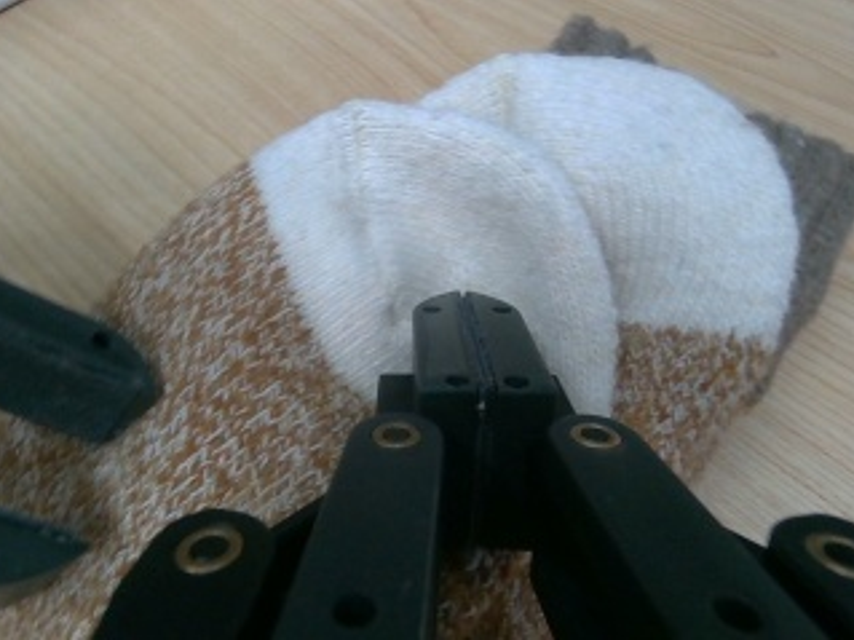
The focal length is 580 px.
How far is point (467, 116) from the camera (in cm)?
9.6
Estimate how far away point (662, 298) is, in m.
0.092
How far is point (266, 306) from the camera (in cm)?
8.9
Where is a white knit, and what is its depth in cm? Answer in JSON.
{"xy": [427, 207], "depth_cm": 9.4}
